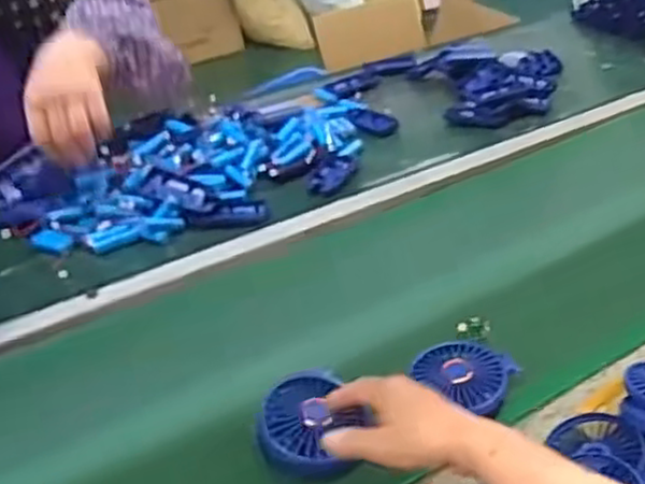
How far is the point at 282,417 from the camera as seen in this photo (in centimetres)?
63.3

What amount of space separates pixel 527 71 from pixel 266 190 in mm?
483

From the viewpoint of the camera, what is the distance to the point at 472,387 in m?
0.638

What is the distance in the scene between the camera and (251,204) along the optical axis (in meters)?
0.997

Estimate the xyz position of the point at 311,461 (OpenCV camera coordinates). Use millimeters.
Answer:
(-6, 177, 612)

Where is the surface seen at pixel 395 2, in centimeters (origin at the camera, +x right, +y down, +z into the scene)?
(17.4, -51.6, 171.6)

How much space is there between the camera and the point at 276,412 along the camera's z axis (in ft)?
2.086

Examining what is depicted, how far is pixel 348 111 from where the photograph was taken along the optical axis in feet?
3.870

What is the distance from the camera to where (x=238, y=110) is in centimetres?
110.8

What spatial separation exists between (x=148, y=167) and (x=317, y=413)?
0.504 metres

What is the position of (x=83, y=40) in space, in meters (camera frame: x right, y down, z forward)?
(-0.249, -0.220, 0.971)

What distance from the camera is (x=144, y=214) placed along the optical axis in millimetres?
975

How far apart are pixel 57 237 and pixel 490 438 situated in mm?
651

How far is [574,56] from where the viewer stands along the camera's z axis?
51.82 inches

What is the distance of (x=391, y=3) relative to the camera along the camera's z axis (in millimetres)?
1715
